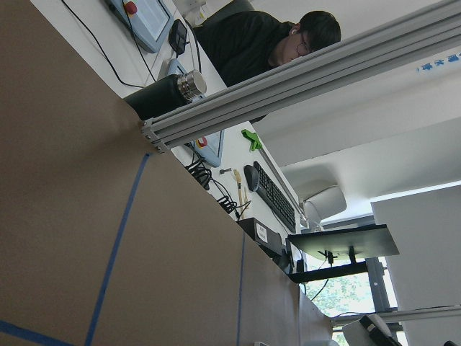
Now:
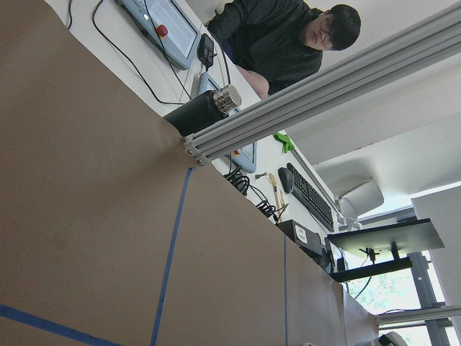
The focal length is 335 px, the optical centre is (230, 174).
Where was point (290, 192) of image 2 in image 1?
[255, 191]
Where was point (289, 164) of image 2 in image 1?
[255, 163]
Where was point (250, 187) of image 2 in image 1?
[212, 181]
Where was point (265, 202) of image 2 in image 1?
[227, 197]
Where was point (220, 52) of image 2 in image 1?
[192, 41]
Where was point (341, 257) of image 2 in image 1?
[301, 259]
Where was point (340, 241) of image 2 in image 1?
[300, 242]
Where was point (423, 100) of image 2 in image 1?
[390, 111]
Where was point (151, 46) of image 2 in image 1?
[118, 23]
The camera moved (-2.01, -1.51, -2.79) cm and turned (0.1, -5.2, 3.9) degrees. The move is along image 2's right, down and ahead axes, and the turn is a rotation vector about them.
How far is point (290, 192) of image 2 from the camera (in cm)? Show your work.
In image 1: (255, 191)
Lens distortion: small
With the camera's turn undone = (255, 191) rotated by (-0.1, 5.2, -3.9) degrees = (287, 189)
Shift in x = 287 - 290 = -3 px, too small to triangulate
Estimated depth ≈ 133.5 cm
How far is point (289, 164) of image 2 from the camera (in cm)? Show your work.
In image 1: (255, 163)
Lens distortion: small
With the camera's turn undone = (255, 163) rotated by (-0.1, 5.2, -3.9) degrees = (285, 161)
Shift in x = 285 - 289 = -4 px, too small to triangulate
Estimated depth ≈ 143.0 cm
